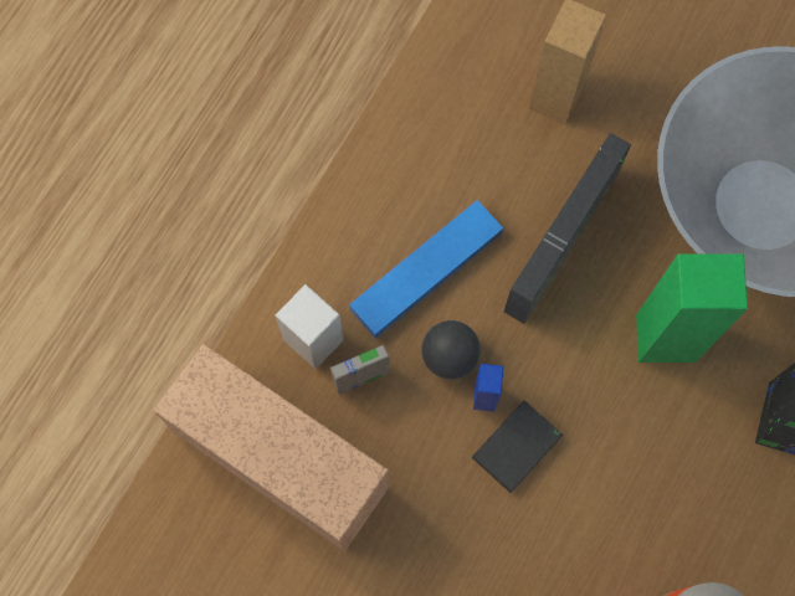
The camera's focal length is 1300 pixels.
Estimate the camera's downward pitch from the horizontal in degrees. 74 degrees
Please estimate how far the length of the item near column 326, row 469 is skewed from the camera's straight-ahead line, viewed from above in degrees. 56 degrees
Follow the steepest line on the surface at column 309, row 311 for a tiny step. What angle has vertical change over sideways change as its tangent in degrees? 0 degrees
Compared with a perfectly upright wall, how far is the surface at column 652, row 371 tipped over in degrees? 90 degrees
